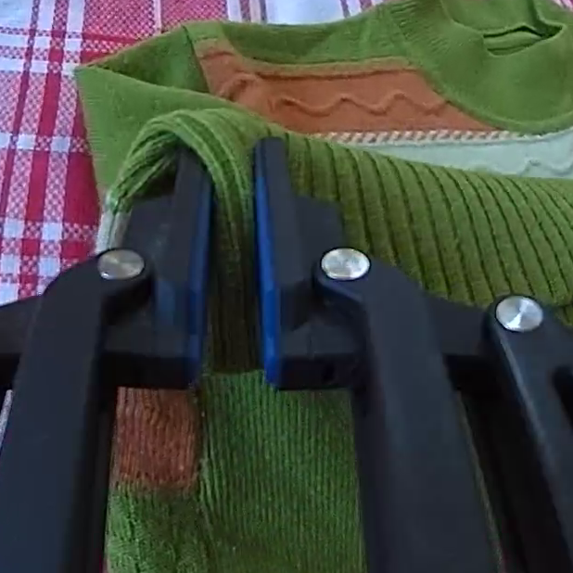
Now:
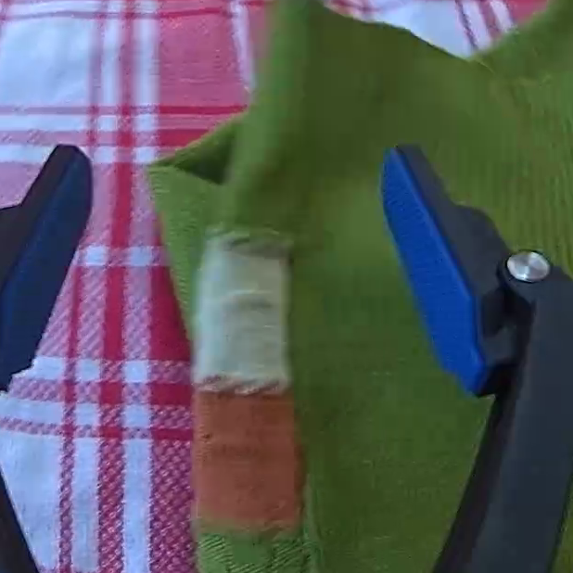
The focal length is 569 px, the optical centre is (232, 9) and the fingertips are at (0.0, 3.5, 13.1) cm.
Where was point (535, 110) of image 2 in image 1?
[390, 70]
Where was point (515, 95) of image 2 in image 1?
[377, 59]
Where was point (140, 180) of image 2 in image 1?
[66, 87]
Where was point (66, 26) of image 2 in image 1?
out of view
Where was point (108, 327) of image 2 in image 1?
[31, 196]
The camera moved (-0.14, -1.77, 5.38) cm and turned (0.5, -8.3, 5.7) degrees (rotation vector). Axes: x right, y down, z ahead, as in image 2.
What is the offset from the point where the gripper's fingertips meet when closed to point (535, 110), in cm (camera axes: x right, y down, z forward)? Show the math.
In image 1: (390, 70)
Lens distortion: too large to triangulate
Depth ≈ 18.6 cm
Right of the camera ≈ 11.2 cm
Down from the camera ≈ 3.7 cm
From the fingertips = (right, down, depth) - fingertips = (11.2, 3.7, 18.6) - (0.0, 3.5, 13.1) = (11.2, 0.2, 5.5) cm
Would closing now pinch that exact spot? no
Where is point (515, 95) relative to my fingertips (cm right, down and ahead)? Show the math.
In image 1: (377, 59)
Lens distortion: too large to triangulate
Depth ≈ 19.3 cm
Right of the camera ≈ 10.6 cm
Down from the camera ≈ 3.2 cm
From the fingertips = (right, down, depth) - fingertips = (10.6, 3.2, 19.3) - (0.0, 3.5, 13.1) = (10.6, -0.3, 6.2) cm
Would closing now pinch that exact spot? no
